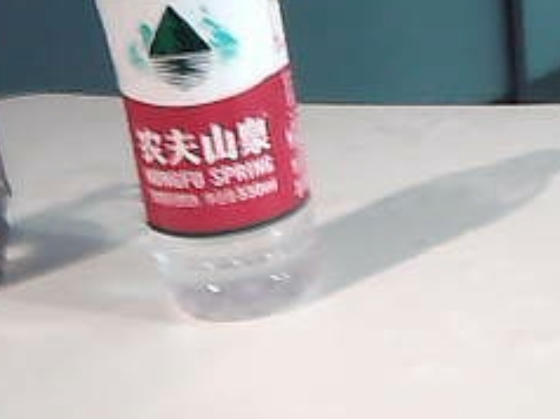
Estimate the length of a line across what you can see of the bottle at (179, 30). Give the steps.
Physical size ≈ 6.0 cm
Endpoints: (110, 44), (278, 10)
Size in the image = √((278 - 110)² + (44 - 10)²) = 171 px
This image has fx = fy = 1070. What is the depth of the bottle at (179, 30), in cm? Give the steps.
Depth = focal length × physical size / size in the image = 1070 × 6.0 / 171 = 37.5 cm
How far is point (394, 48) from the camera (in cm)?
284.6
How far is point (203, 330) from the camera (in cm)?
42.1
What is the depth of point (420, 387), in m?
0.365
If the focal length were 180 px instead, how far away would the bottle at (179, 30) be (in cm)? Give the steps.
Depth = focal length × physical size / size in the image = 180 × 6.0 / 171 = 6.3 cm
